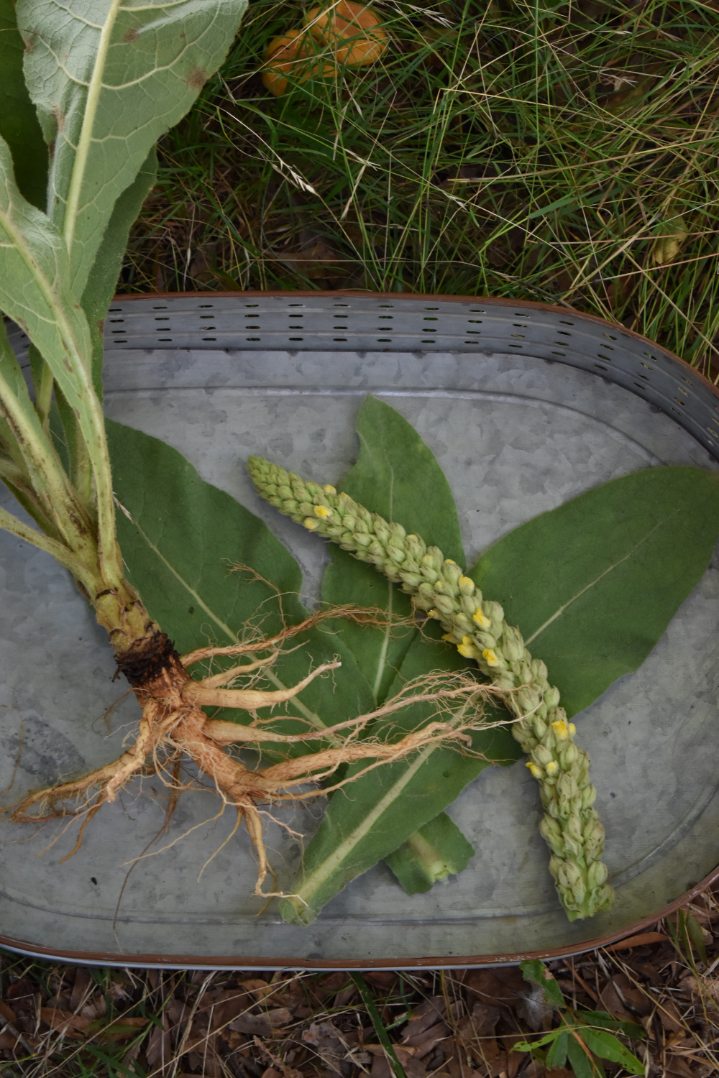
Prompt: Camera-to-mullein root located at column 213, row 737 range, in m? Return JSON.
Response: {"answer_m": 0.507}

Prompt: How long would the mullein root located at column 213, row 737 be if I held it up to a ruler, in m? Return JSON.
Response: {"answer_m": 0.240}

